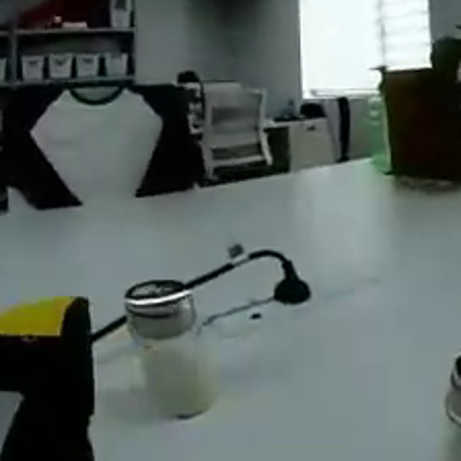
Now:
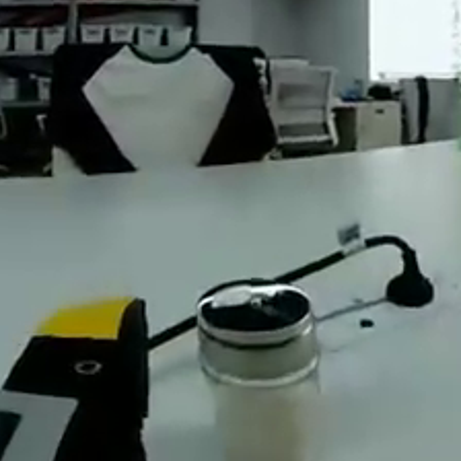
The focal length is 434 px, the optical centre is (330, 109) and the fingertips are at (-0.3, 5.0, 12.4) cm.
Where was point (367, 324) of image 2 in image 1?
[256, 316]
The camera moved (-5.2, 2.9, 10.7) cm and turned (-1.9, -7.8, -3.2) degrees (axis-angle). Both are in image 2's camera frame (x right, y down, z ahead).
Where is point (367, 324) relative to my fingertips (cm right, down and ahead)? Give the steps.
In image 1: (256, 316)
Lens distortion: too large to triangulate
Depth by eye: about 27.8 cm
Right of the camera: about 2.6 cm
Down from the camera: about 15.1 cm
Offset = (right, down, depth) - fingertips = (2.6, 15.1, 27.8) - (-0.3, 5.0, 12.4) = (2.9, 10.1, 15.4) cm
Would closing now pinch that exact spot? no
